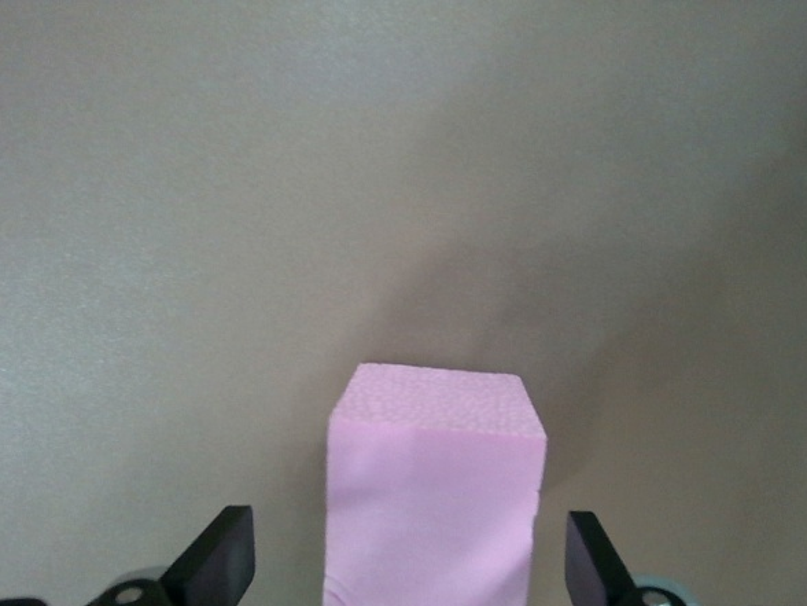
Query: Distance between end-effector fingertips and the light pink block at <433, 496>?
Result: 27 mm
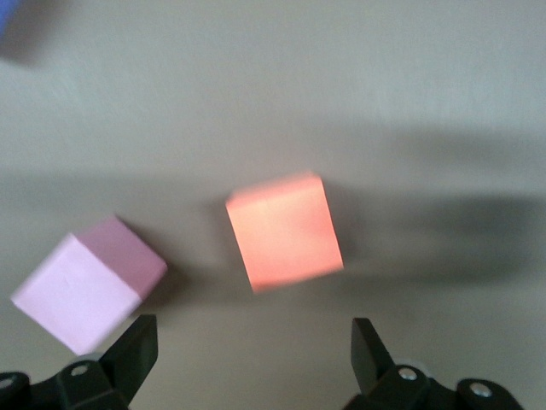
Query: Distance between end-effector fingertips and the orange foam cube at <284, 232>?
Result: 67 mm
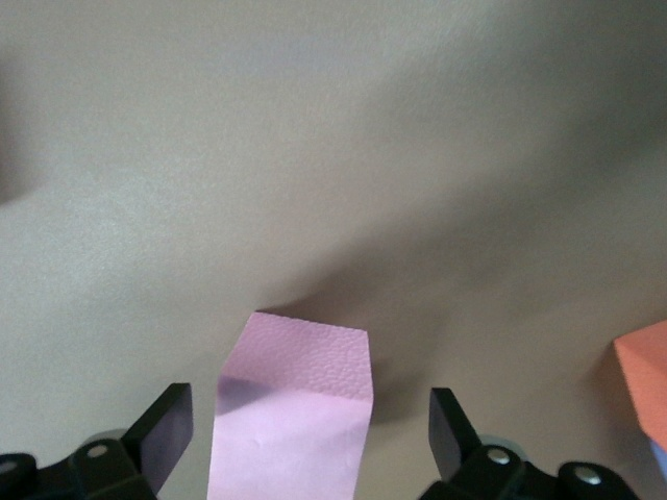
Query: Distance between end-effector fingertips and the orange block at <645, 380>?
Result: 154 mm
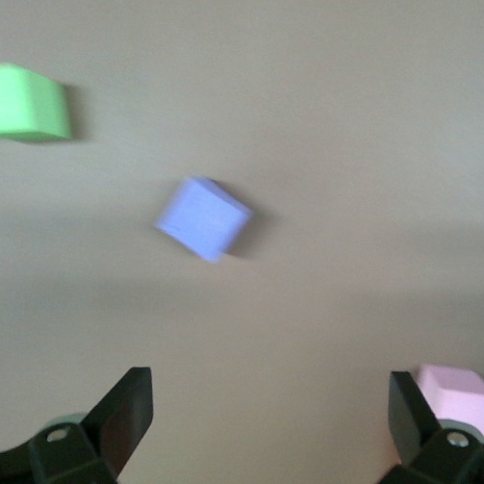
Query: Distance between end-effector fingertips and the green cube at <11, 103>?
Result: 384 mm
